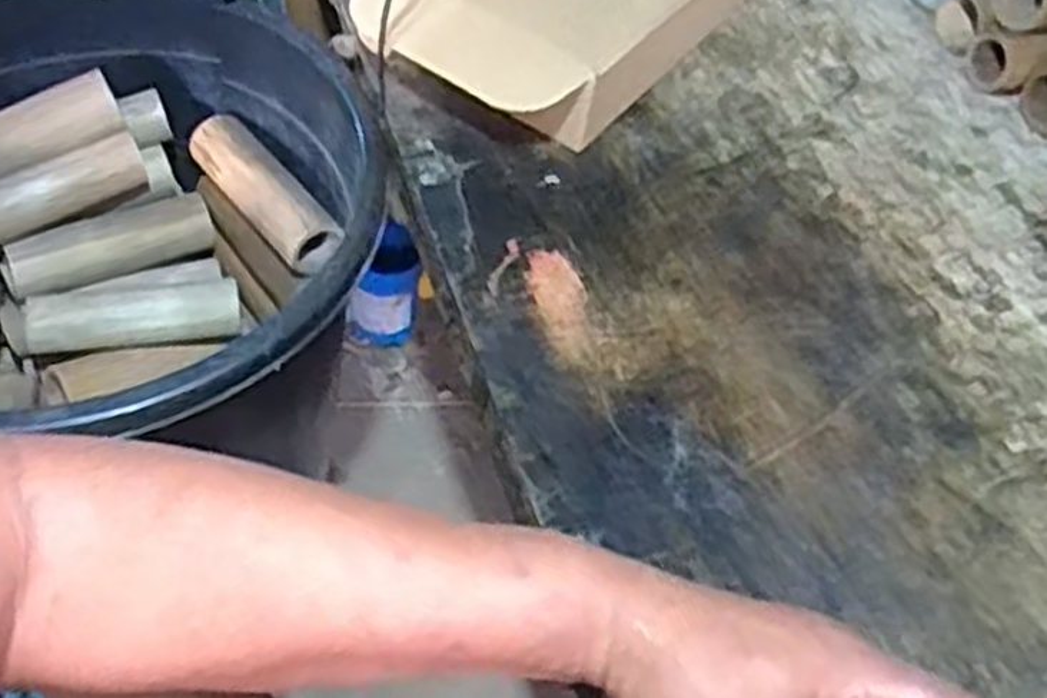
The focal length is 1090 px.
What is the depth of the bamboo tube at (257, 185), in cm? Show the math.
Edges: (201, 122), (328, 261)
Real size ≈ 16.2 cm
Size in pixels = √((328 − 201)² + (261 − 122)²) = 188 px
Depth = focal length × real size ÷ size in pixels = 1090 × 16.2 ÷ 188 = 93.9 cm
